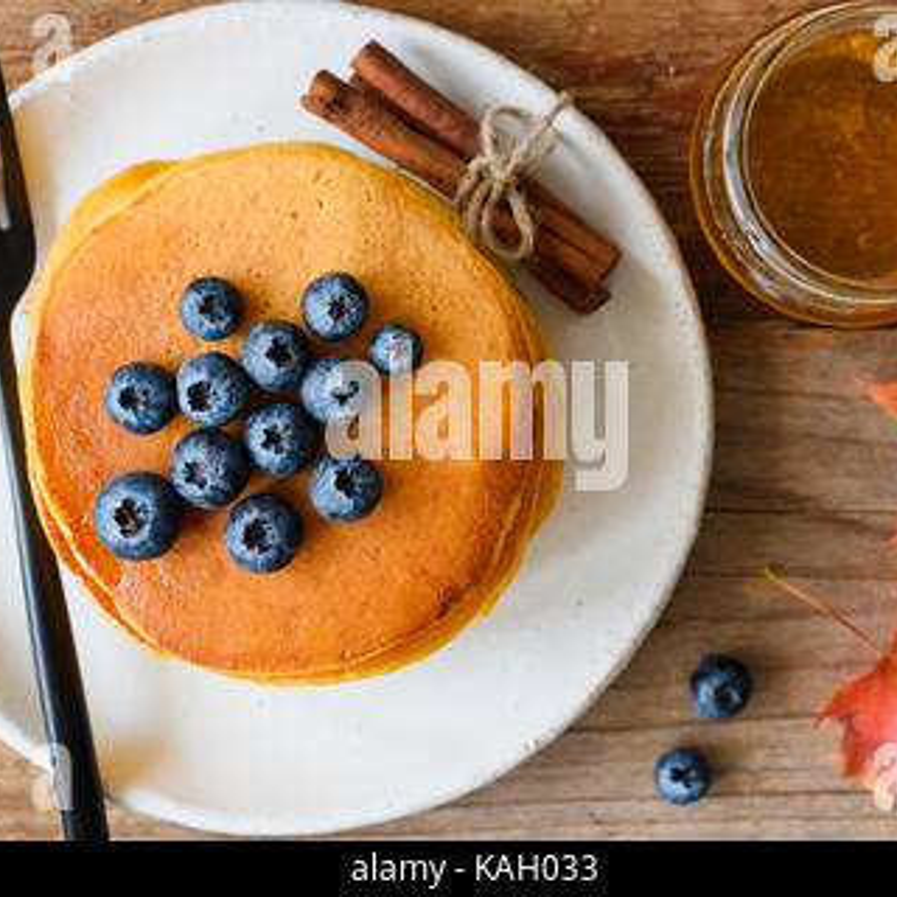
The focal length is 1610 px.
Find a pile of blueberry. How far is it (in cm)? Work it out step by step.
Pixel: (264, 427)
Edges: (110, 550), (365, 315)
Span in pixels = √((365 − 110)² + (550 − 315)²) = 347 px
True span ≈ 7.3 cm
Depth = focal length × true span ÷ span in pixels = 1610 × 7.3 ÷ 347 = 33.9 cm
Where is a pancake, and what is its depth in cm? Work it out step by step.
Pixel: (270, 262)
Edges: (163, 166), (399, 665)
Span in pixels = √((399 − 163)² + (665 − 166)²) = 552 px
True span ≈ 12.2 cm
Depth = focal length × true span ÷ span in pixels = 1610 × 12.2 ÷ 552 = 35.6 cm
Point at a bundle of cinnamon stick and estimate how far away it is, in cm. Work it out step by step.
Pixel: (447, 161)
Edges: (320, 71), (609, 295)
Span in pixels = √((609 − 320)² + (295 − 71)²) = 366 px
True span ≈ 8.7 cm
Depth = focal length × true span ÷ span in pixels = 1610 × 8.7 ÷ 366 = 38.3 cm
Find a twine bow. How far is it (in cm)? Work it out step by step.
Pixel: (505, 177)
Edges: (486, 245), (562, 93)
Span in pixels = √((562 − 486)² + (245 − 93)²) = 170 px
True span ≈ 4.0 cm
Depth = focal length × true span ÷ span in pixels = 1610 × 4.0 ÷ 170 = 37.9 cm
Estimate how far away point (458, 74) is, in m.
0.389
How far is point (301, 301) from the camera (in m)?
0.352
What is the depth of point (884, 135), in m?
0.393
